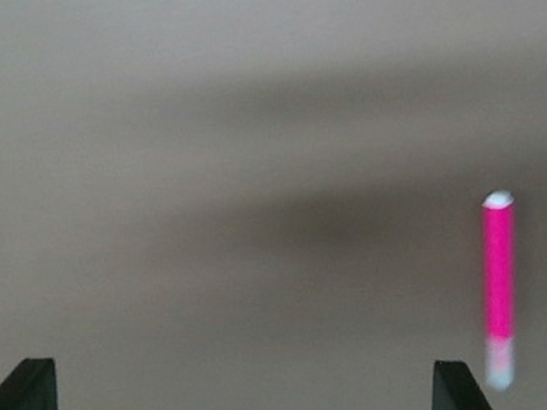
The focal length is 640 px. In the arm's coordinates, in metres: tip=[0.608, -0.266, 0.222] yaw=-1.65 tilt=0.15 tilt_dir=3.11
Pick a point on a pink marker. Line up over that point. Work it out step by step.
Pink marker: at (498, 275)
Spot straight below the gripper: (266, 145)
Gap right in the image ≈ 0.145 m
Gap up in the image ≈ -0.087 m
Image right, in the arm's axes = (cos(yaw), sin(yaw)) = (cos(-1.65), sin(-1.65)) = (-0.079, -0.997)
Image up, in the arm's axes = (-sin(yaw), cos(yaw)) = (0.997, -0.079)
Move = gap right · image right + gap up · image up = 0.145 · (-0.079, -0.997) + (-0.087) · (0.997, -0.079) = (-0.098, -0.138) m
Target = tip + move = (0.608, -0.266) + (-0.098, -0.138) = (0.510, -0.404) m
Length of the move = √((-0.098)² + (-0.138)²) = 0.169 m
Lined up before moving (within 0.02 m)? 0.169 ≥ 0.02, so no
